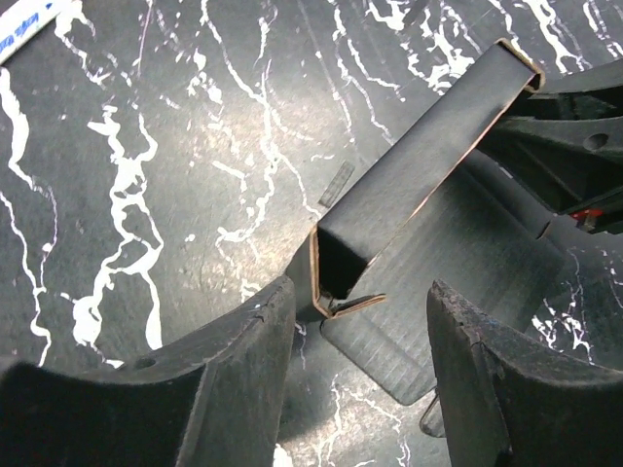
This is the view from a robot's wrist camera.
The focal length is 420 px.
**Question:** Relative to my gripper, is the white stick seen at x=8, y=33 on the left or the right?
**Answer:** Left.

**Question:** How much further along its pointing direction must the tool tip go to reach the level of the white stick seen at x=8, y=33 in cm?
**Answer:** About 11.9 cm.

